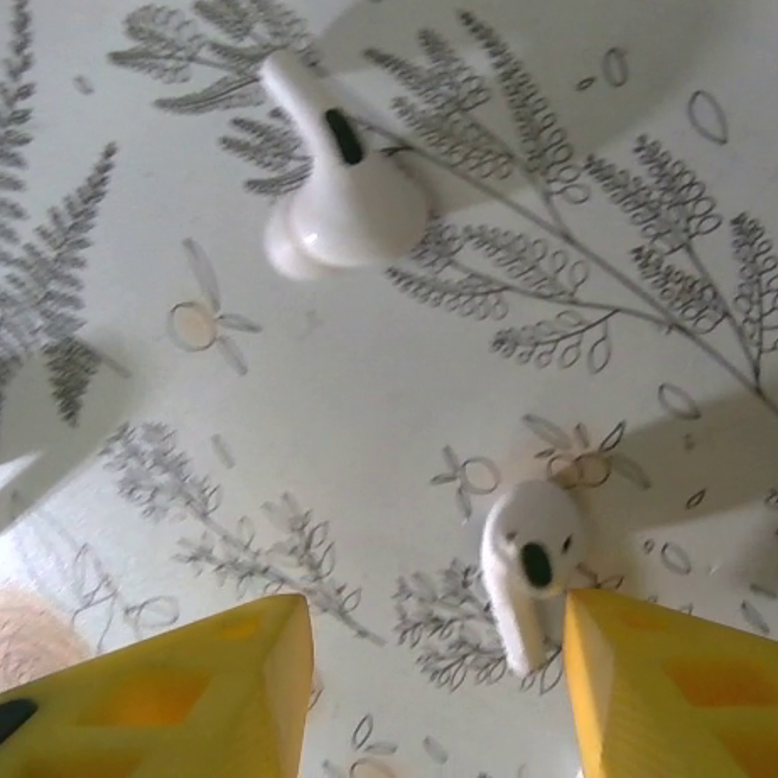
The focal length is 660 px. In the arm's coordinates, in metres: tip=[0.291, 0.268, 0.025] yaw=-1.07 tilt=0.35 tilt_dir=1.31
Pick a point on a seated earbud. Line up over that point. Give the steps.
Seated earbud: pixel (535, 532)
Spot straight below the gripper: (457, 579)
Error right in the image ≈ 0.013 m
Error up in the image ≈ 0.011 m
Image right, in the arm's axes = (cos(yaw), sin(yaw)) = (cos(-1.07), sin(-1.07)) = (0.480, -0.877)
Image up, in the arm's axes = (-sin(yaw), cos(yaw)) = (0.877, 0.480)
Move = error right × image right + error up × image up = 0.013 × (0.480, -0.877) + 0.011 × (0.877, 0.480) = (0.016, -0.006) m
Target = tip + move = (0.291, 0.268) + (0.016, -0.006) = (0.307, 0.262) m
Length of the move = √(0.016² + (-0.006)²) = 0.017 m
Lined up already (within 0.02 m)? 0.017 < 0.02, so yes
